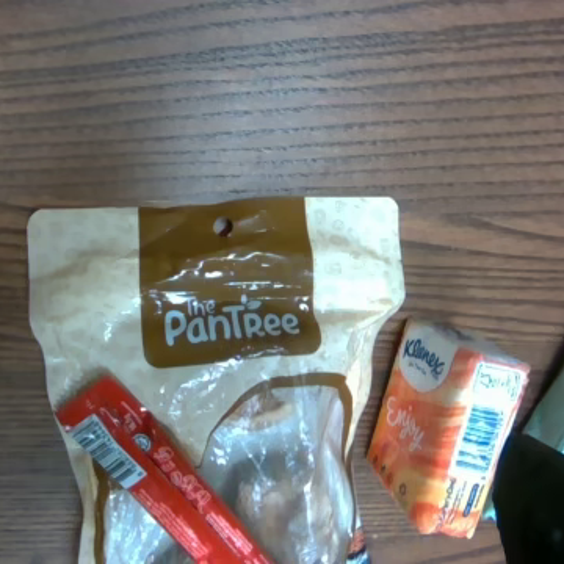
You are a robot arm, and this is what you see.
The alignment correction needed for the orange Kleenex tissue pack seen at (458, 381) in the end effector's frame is 9 cm right and 4 cm down.
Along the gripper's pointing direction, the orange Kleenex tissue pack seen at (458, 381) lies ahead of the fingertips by 8 cm.
